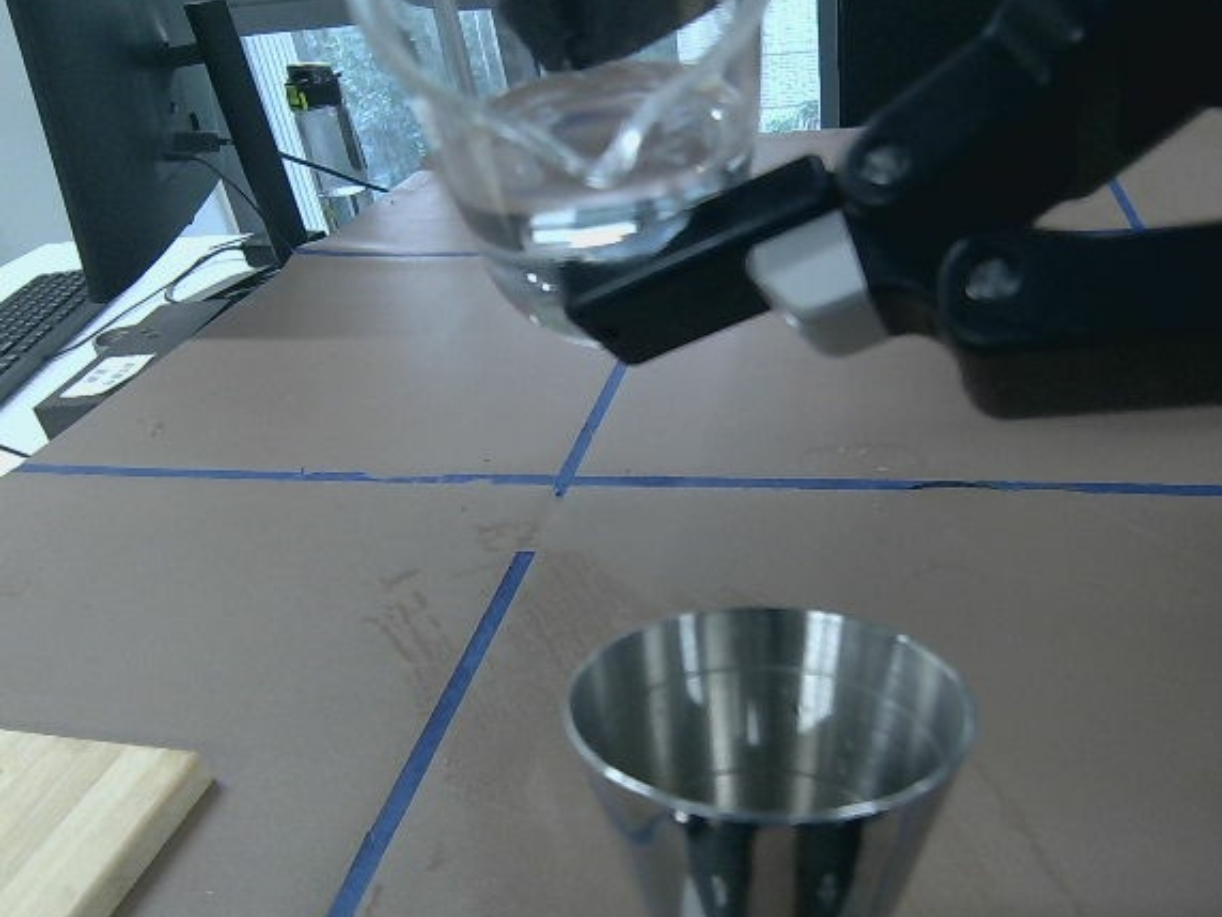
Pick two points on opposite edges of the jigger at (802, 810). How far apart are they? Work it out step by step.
Physical size: about 6.2 cm
Edge pixels: (605, 810), (934, 810)
Size in the image = 934 - 605 = 329 px
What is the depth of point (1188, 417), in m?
0.588
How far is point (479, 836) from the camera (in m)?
0.387
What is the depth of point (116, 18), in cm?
88.6
